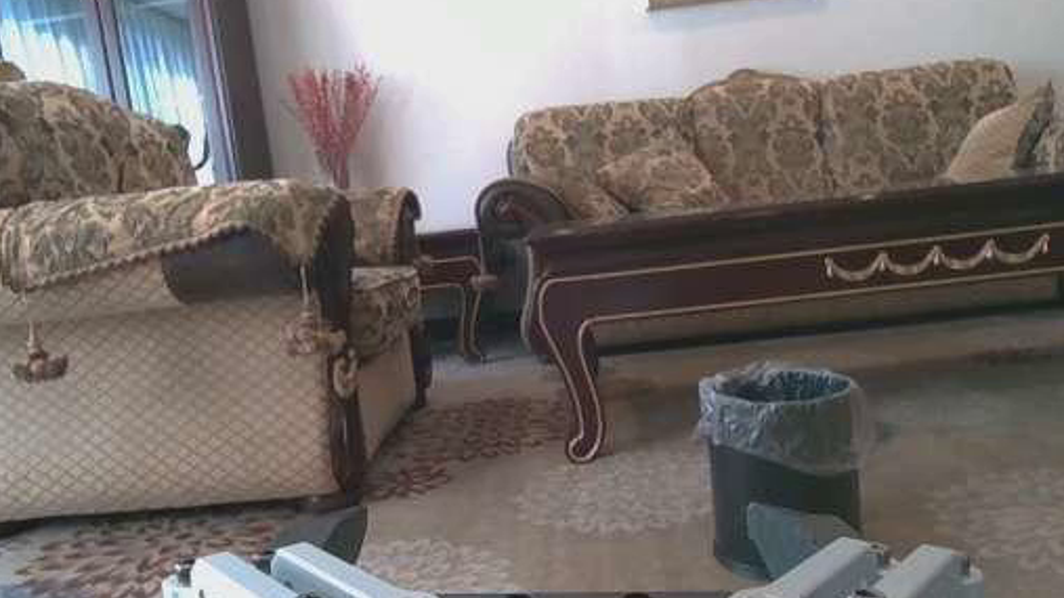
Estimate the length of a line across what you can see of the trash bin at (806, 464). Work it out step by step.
True size ≈ 21.1 cm
Opposite edges: (711, 476), (863, 457)
Size in the image = √((863 - 711)² + (476 - 457)²) = 153 px
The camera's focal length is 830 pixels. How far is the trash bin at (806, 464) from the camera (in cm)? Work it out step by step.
Depth = focal length · true size / size in the image = 830 · 21.1 / 153 = 114.5 cm
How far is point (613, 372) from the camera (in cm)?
258.7
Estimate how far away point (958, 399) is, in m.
1.921
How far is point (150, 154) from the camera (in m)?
2.203
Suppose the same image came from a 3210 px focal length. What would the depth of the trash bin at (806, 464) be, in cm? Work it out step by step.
Depth = focal length · true size / size in the image = 3210 · 21.1 / 153 = 442.7 cm
